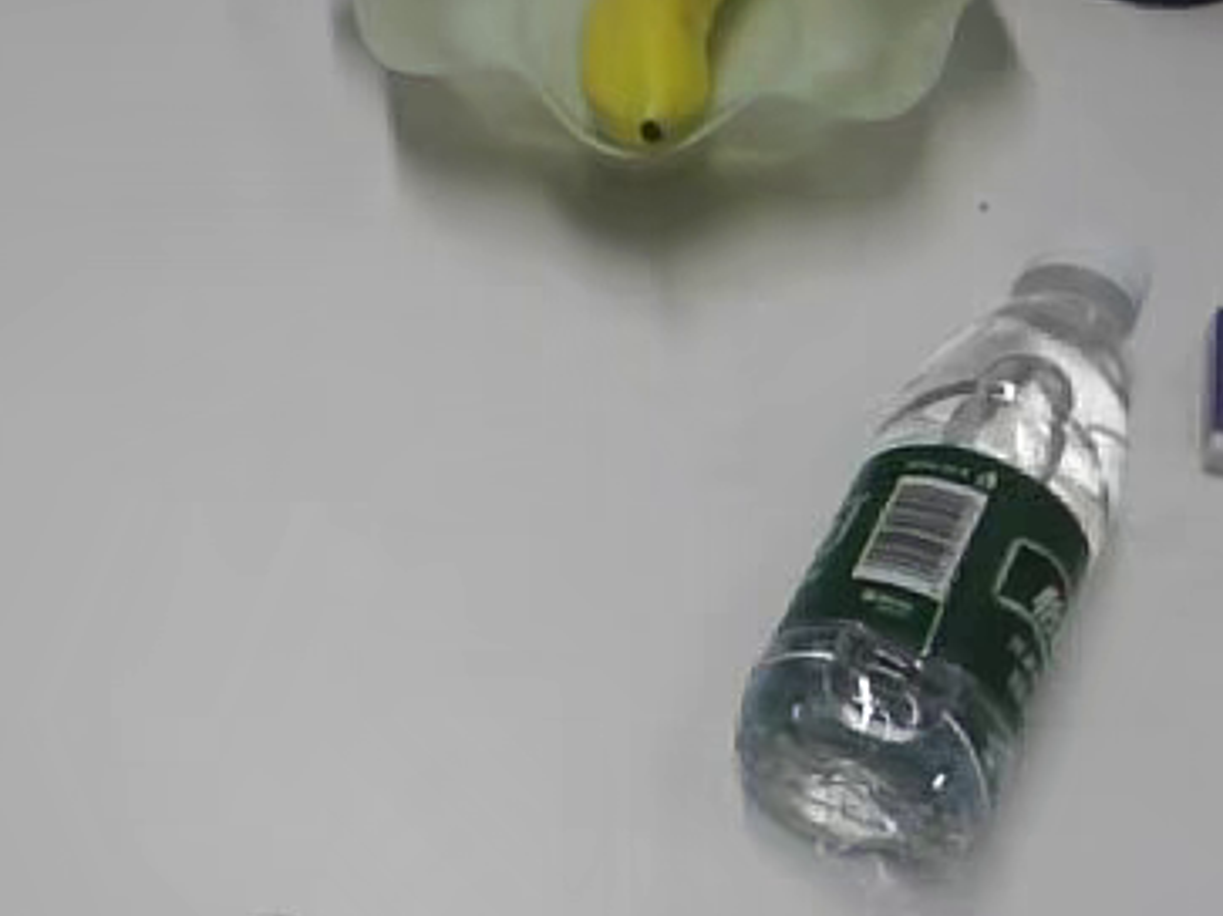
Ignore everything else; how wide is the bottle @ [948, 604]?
Looks like 5.6 cm.
